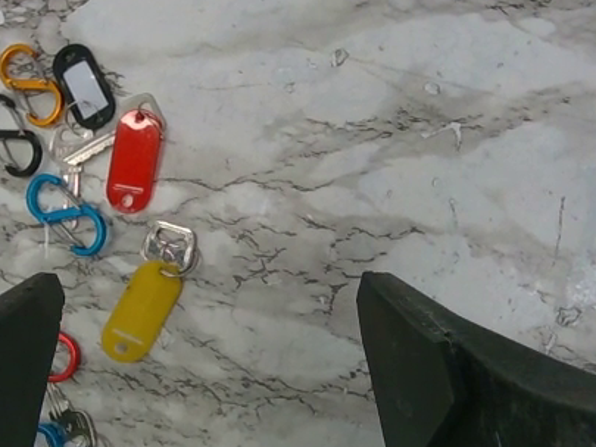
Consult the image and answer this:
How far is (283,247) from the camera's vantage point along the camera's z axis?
0.815 feet

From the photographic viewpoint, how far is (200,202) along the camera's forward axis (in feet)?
0.846

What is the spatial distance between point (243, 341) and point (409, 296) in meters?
0.134

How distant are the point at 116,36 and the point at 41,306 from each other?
0.618ft

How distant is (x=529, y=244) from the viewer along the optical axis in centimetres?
23.1

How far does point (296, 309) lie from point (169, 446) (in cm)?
8.2

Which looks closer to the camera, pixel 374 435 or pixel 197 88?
pixel 374 435

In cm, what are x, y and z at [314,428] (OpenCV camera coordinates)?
(0.6, 8.3, 23.8)

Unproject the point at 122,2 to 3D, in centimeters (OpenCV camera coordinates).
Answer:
(-8.7, -11.0, 27.7)

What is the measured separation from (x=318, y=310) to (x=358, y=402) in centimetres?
3.9

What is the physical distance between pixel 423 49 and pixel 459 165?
0.052 metres

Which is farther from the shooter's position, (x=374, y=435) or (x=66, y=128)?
(x=66, y=128)

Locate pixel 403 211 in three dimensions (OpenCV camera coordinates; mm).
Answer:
(42, -5, 241)

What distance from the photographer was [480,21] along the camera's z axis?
0.801 ft

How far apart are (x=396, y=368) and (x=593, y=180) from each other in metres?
0.148

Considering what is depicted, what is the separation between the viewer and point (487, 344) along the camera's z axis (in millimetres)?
99

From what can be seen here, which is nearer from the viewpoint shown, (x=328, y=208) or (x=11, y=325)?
(x=11, y=325)

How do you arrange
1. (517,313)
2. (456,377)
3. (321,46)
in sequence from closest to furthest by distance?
(456,377), (517,313), (321,46)

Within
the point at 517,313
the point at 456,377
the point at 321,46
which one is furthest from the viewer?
the point at 321,46

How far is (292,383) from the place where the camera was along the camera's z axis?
0.792 ft

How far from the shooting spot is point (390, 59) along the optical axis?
0.249 metres

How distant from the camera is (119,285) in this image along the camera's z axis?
0.854ft

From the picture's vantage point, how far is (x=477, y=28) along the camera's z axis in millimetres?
244
